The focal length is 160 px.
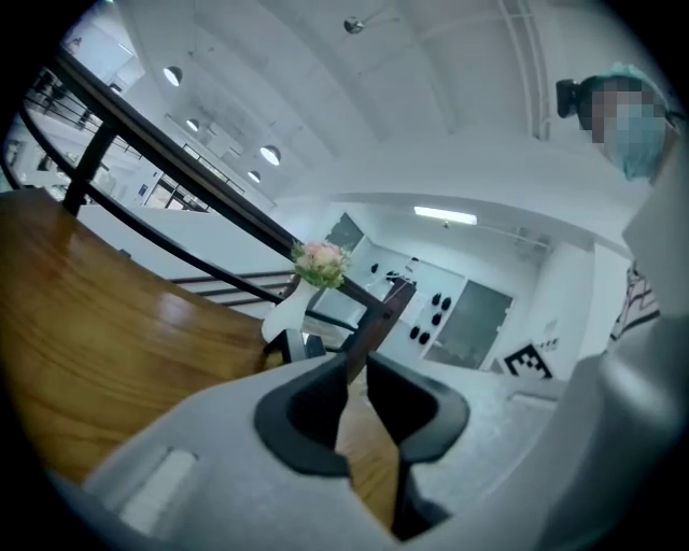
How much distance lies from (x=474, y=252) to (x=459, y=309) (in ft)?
4.280

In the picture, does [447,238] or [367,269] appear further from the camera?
[367,269]

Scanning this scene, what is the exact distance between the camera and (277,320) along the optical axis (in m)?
0.453

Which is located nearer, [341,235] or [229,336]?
[229,336]

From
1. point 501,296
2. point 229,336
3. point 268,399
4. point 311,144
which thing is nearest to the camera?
point 268,399

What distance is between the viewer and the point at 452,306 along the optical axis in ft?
10.644

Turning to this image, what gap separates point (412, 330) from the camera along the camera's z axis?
3.625 m

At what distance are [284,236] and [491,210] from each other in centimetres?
191.1

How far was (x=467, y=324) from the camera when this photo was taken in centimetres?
295.2

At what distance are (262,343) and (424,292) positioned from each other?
152.28 inches

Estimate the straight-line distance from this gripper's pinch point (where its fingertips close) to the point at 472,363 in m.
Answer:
3.937

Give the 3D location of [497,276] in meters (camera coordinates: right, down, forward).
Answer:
(3.063, 0.014, 2.680)

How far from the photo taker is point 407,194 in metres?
1.914

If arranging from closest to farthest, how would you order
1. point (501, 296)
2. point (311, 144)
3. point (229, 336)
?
point (229, 336) → point (501, 296) → point (311, 144)

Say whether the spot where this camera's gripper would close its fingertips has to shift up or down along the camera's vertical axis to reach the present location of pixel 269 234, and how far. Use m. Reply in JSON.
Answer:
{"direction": "up", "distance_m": 0.210}

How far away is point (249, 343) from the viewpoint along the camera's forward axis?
1.382 ft

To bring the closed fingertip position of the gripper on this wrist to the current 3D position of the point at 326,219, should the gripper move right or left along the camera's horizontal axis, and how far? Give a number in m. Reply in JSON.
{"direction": "left", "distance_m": 0.549}

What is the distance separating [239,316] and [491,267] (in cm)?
408.3

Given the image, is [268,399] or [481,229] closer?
[268,399]

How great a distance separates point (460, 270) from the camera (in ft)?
10.563

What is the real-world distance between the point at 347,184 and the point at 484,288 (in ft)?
11.739

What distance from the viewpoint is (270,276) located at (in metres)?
2.103

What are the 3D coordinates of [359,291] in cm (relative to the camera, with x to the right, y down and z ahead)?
(5.9, 10.0, 102.6)

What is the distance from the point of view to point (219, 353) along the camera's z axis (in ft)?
1.005

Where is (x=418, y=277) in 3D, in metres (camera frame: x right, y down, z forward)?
(1.710, 0.044, 3.882)

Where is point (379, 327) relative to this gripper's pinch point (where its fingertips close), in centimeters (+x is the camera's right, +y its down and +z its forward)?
(26.2, 42.3, 131.4)

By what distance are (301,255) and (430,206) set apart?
210.0cm
